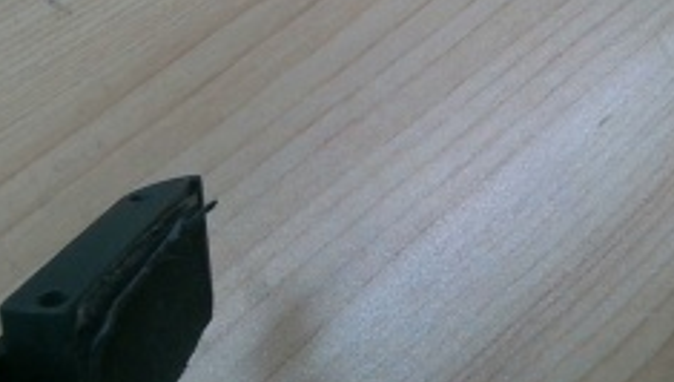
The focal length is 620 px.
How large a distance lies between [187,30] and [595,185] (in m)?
0.107

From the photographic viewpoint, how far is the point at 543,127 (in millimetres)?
140

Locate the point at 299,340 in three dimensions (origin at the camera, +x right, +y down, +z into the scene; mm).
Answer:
(-7, 31, 131)

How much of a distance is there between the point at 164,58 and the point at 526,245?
99mm

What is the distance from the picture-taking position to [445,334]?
127 mm

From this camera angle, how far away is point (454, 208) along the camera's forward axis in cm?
13.6

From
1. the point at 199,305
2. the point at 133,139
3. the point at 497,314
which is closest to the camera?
the point at 199,305

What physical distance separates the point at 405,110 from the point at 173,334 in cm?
8.0

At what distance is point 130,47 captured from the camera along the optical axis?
0.162 m

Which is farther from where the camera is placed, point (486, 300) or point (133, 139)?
point (133, 139)

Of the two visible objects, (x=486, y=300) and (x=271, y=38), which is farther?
(x=271, y=38)

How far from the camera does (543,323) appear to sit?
0.125 meters

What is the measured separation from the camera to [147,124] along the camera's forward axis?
15.3cm

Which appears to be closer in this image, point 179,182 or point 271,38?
point 179,182

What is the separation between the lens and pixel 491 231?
0.133 meters

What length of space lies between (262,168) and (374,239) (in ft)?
0.103

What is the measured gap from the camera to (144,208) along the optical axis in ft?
0.287

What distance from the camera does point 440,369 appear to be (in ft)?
0.410

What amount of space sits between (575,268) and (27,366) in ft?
0.336

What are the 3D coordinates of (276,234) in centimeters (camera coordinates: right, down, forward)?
(-1.3, 0.9, 13.9)

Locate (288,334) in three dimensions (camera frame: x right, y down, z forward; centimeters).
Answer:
(-1.0, 3.0, 13.1)

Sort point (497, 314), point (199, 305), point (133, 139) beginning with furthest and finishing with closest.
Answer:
point (133, 139) > point (497, 314) > point (199, 305)
